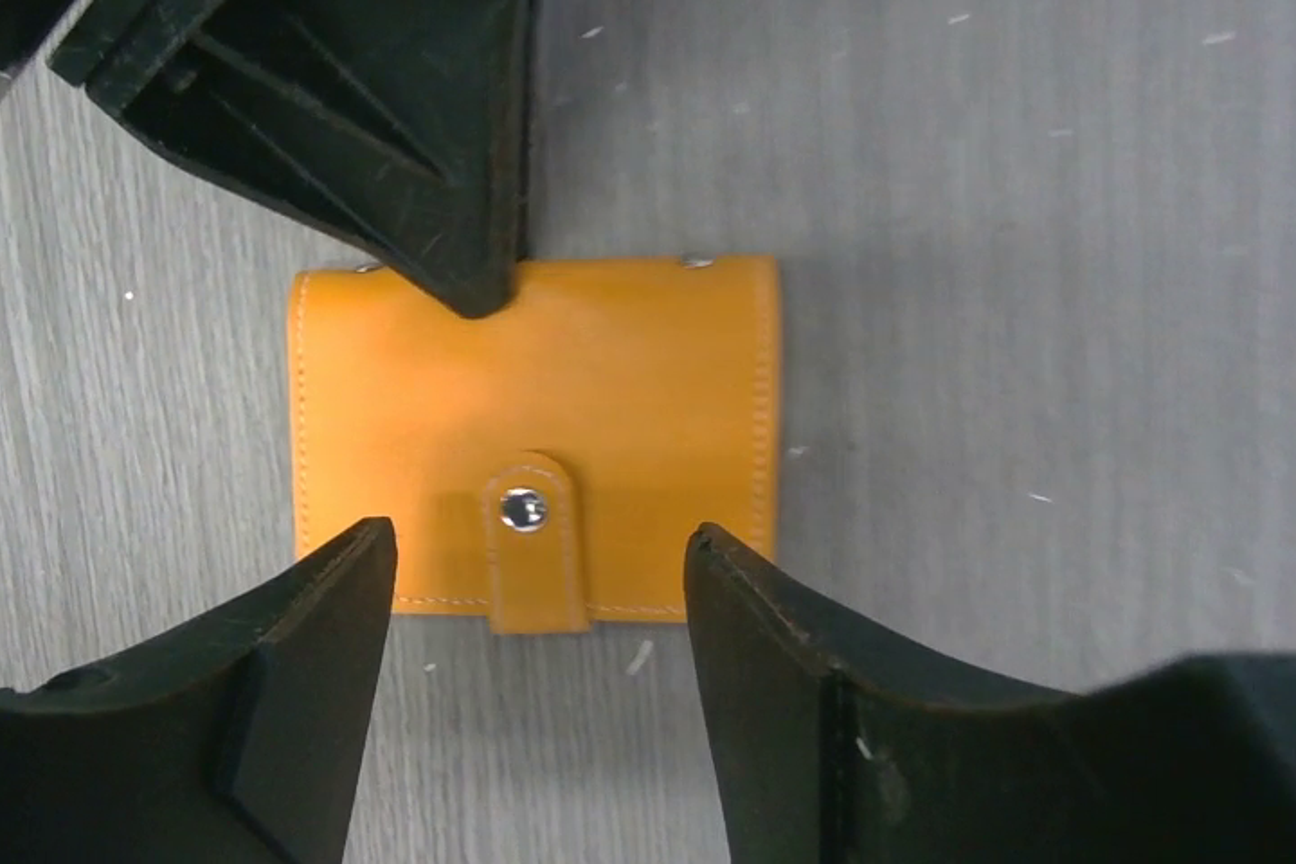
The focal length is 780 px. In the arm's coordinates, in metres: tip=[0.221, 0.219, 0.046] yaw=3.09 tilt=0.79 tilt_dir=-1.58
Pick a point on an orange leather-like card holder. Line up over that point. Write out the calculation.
Orange leather-like card holder: pixel (555, 431)
Where the gripper would land: (536, 521)
Offset right in the image ≈ 0.004 m
Offset up in the image ≈ 0.019 m
Image right, in the arm's axes = (cos(yaw), sin(yaw)) = (cos(3.09), sin(3.09)) = (-0.999, 0.052)
Image up, in the arm's axes = (-sin(yaw), cos(yaw)) = (-0.052, -0.999)
Move = offset right × image right + offset up × image up = 0.004 × (-0.999, 0.052) + 0.019 × (-0.052, -0.999) = (-0.005, -0.019) m
New position = tip + move = (0.221, 0.219) + (-0.005, -0.019) = (0.216, 0.200) m
Distance to move = √((-0.005)² + (-0.019)²) = 0.01965 m
Lined up already (within 0.02 m)? 0.01965 < 0.02, so yes
